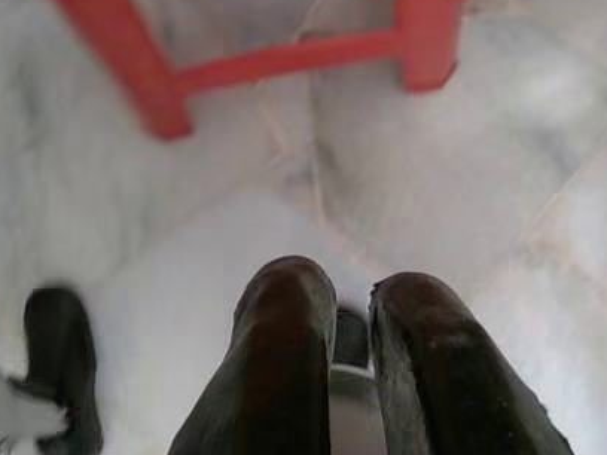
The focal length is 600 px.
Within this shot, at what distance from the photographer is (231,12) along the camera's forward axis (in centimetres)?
66.4

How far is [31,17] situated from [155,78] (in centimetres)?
26.4

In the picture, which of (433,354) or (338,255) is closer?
(433,354)

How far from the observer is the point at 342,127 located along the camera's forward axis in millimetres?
644

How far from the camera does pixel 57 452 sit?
60.1 cm

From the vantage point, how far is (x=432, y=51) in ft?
1.844

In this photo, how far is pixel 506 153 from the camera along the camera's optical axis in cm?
62.7

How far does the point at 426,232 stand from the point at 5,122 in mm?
482

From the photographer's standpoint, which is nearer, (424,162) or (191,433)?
(191,433)

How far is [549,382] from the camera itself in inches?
23.88

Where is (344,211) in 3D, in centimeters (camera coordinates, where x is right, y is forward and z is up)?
(4.3, 63.6, 1.6)

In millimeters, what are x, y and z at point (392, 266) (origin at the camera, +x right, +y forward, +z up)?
(93, 626, -42)

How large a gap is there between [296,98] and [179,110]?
5.08 inches

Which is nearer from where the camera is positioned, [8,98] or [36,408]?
[36,408]

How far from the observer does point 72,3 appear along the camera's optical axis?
1.365 ft

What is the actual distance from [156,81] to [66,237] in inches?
9.26

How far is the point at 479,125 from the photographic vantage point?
631 millimetres

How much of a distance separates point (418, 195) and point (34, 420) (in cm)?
42.4

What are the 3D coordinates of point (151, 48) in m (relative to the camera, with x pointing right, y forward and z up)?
(-0.124, 0.494, 0.145)

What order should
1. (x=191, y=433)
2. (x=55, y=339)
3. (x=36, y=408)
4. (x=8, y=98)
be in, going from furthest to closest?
(x=8, y=98)
(x=55, y=339)
(x=36, y=408)
(x=191, y=433)

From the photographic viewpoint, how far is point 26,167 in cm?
67.4

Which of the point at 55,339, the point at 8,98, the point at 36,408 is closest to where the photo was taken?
the point at 36,408

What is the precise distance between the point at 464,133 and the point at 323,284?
0.573 metres
